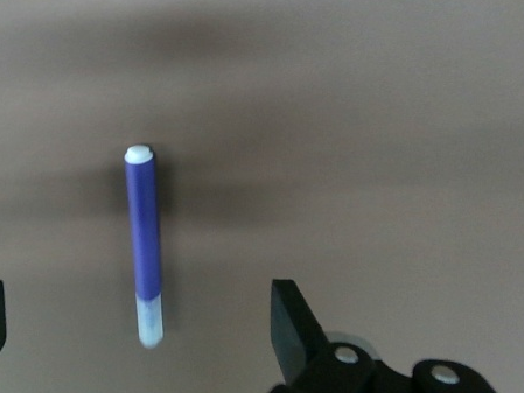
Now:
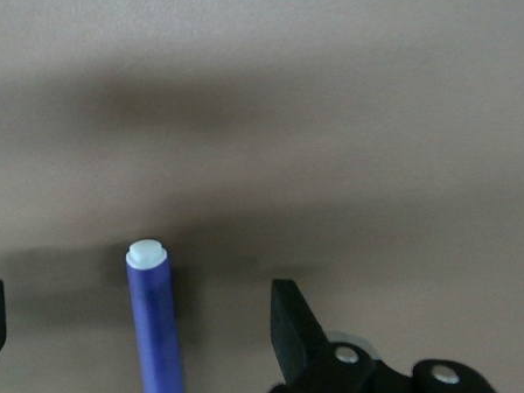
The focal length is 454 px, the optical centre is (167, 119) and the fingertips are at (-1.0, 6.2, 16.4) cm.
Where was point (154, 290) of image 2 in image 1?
[143, 179]
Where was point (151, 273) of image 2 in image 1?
[141, 167]
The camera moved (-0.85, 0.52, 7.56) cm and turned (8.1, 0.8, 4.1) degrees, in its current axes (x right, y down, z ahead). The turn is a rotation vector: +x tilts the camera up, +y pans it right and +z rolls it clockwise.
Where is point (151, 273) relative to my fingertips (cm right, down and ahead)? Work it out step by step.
In image 1: (141, 167)
Lens distortion: small
Without the rotation = (141, 167) rotated by (-8.1, -0.8, -4.1) degrees = (140, 235)
Parallax in y = 235 - 273 = -38 px
Pixels from centre = 235 - 119 = 116 px
Depth = (focal length · move down - pixels from centre · move ahead) / parallax = (454 · 0.52 - 116 · 7.56) / (-38) = (236.08 - 876.96) / (-38) = -640.88 / (-38) = 16.9 cm
Right of the camera = (x - centre x) · depth / focal length = (151 - 167) · 16.9 / 454 = -0.6 cm
Down from the camera = (y - centre y) · depth / focal length = (273 - 119) · 16.9 / 454 = 5.7 cm
Offset = (right, down, depth) - fingertips = (-0.6, 5.7, 16.9) - (-1.0, 6.2, 16.4) = (0.4, -0.5, 0.5) cm
Between the fingers? maybe
